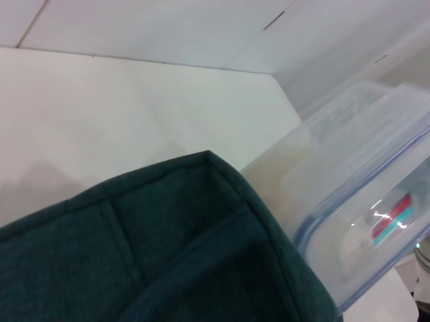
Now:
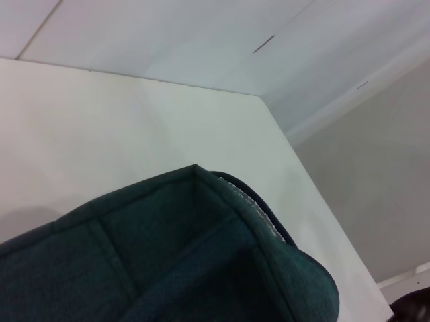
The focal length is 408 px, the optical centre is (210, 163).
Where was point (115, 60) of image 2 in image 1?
[118, 43]
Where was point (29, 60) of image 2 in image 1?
[29, 47]
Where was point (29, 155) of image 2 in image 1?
[32, 146]
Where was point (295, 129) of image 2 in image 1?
[310, 106]
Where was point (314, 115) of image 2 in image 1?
[329, 92]
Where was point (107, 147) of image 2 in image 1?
[111, 134]
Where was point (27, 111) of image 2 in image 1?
[28, 100]
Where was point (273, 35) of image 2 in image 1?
[282, 11]
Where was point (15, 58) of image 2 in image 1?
[15, 46]
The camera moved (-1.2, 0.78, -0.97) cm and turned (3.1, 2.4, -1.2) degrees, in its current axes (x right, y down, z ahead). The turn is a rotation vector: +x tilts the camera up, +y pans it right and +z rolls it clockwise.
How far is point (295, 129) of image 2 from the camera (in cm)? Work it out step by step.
Match in image 1: (310, 106)
Lens distortion: small
With the camera's turn undone = (310, 106) rotated by (-3.1, -2.4, 1.2) degrees = (292, 131)
Disparity in x = 292 − 295 = -3 px, too small to triangulate
Estimated depth ≈ 139.8 cm
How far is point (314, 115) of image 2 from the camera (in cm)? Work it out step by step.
Match in image 1: (329, 92)
Lens distortion: small
With the camera's turn undone = (329, 92) rotated by (-3.1, -2.4, 1.2) degrees = (311, 117)
Disparity in x = 311 − 314 = -3 px, too small to triangulate
Estimated depth ≈ 134.6 cm
